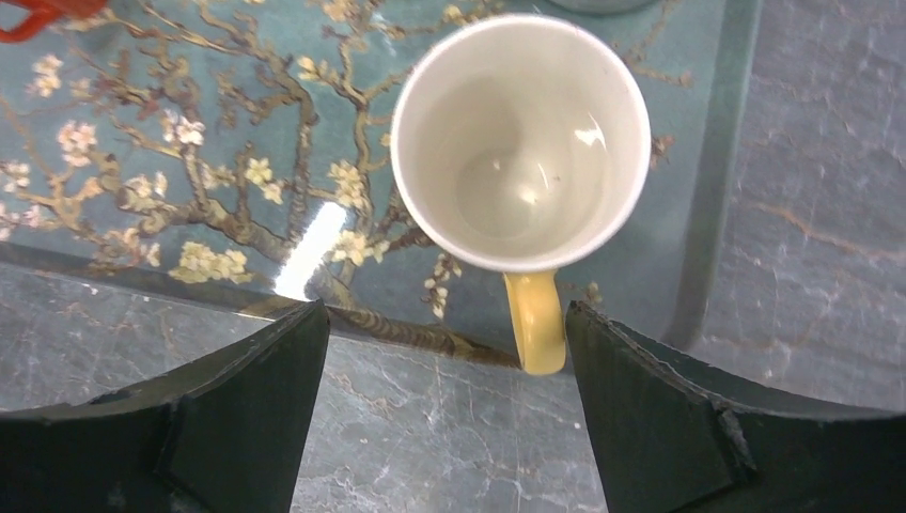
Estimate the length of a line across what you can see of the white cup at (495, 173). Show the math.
Physical size: about 7.6 cm
Opposite edges: (392, 126), (619, 229)
Size in the image = sqrt((619 - 392)^2 + (229 - 126)^2) = 249 px
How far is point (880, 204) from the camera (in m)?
0.240
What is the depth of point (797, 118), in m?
0.245
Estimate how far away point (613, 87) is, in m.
0.154
